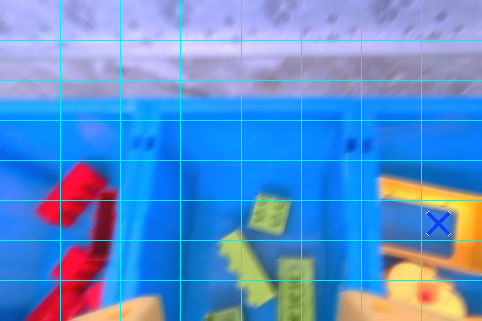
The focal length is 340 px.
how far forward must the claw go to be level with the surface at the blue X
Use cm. 19.4 centimeters.
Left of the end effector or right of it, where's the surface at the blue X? Right.
